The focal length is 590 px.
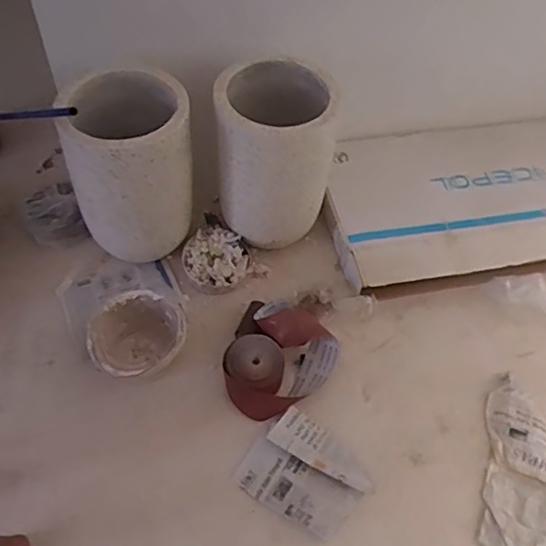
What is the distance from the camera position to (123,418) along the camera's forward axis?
157.3cm

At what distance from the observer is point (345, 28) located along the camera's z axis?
131.6 cm

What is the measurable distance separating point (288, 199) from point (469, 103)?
74.8cm

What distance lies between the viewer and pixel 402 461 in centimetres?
151.6

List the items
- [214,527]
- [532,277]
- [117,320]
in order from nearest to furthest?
[214,527]
[117,320]
[532,277]

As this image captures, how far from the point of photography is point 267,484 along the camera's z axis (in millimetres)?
1449

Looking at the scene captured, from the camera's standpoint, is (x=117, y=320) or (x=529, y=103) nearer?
(x=117, y=320)

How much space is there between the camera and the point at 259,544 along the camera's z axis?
137.5 cm

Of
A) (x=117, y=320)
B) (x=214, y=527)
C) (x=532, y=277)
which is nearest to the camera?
(x=214, y=527)

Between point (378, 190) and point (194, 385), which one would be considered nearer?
point (194, 385)

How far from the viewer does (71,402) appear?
5.178ft

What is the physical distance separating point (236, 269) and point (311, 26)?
2.412 ft

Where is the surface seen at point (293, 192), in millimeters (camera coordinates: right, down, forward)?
(56, -221, 1598)

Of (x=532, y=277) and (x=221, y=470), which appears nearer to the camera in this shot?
(x=221, y=470)

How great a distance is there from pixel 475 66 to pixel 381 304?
773 millimetres

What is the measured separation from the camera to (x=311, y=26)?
4.135ft

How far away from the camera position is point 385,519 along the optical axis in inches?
55.85

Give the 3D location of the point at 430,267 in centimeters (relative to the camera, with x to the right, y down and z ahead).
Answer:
(48.3, -1.8, 179.5)

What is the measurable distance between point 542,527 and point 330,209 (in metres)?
1.014

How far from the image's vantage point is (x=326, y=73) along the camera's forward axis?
4.628 feet

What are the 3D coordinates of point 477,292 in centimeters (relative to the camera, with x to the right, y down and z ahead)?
(63.4, 6.1, 181.9)

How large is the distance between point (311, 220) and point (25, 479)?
3.381 feet

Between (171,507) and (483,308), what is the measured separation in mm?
1078
